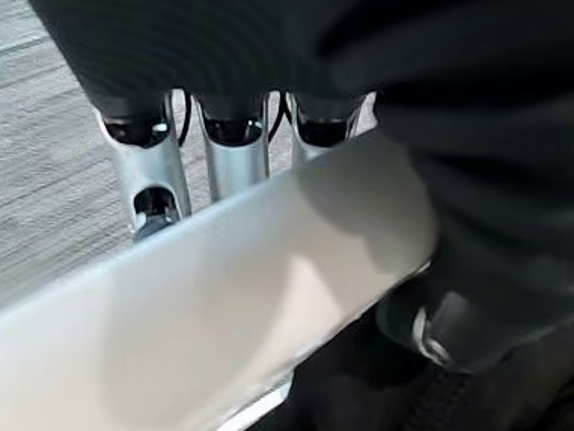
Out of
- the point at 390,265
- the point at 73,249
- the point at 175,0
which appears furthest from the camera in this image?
the point at 73,249

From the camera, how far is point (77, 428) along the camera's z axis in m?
0.062

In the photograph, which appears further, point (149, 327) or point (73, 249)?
point (73, 249)

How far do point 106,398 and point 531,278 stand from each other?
0.066 metres

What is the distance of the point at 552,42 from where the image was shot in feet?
0.145

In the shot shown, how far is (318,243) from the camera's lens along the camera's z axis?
83 millimetres

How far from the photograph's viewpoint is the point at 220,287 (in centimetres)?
7.5

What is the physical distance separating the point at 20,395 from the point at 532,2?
72mm

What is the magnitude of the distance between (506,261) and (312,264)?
0.031 m

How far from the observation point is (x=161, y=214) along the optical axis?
129 mm

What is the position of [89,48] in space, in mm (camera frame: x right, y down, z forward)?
(-31, -26, 79)

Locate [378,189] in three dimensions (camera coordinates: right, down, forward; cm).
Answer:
(1.7, -0.5, 8.9)

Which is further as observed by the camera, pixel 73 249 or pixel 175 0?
pixel 73 249

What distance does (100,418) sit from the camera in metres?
0.064

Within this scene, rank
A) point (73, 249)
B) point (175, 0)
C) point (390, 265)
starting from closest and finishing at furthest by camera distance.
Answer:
point (175, 0), point (390, 265), point (73, 249)

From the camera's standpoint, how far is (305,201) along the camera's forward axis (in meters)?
0.085

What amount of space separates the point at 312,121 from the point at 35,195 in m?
0.637

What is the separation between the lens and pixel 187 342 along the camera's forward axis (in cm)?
7.1

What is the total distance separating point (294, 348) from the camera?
0.264 ft

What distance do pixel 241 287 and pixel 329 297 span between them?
17 mm

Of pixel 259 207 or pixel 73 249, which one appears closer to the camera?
pixel 259 207

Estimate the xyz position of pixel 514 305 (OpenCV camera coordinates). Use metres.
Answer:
(0.039, 0.015, 0.078)

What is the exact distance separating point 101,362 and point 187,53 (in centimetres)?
4.9
